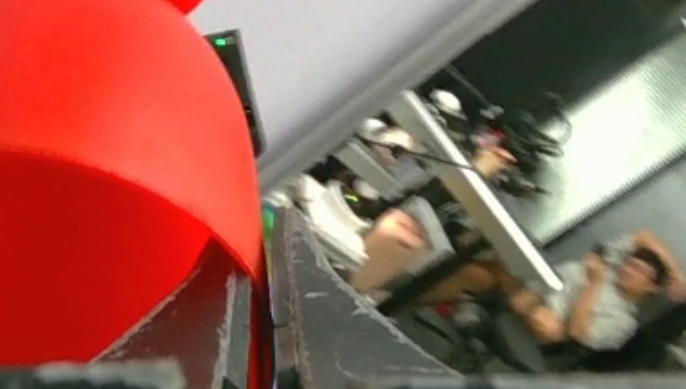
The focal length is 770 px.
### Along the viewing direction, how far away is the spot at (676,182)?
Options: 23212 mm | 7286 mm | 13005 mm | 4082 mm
4082 mm

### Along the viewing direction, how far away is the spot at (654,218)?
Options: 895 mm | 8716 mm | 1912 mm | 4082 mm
4082 mm

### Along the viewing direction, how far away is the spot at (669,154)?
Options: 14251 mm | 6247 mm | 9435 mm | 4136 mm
4136 mm

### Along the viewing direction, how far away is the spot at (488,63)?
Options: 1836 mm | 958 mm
958 mm

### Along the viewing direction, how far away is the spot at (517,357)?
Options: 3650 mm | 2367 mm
3650 mm

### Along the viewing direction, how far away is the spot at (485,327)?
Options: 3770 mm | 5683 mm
3770 mm

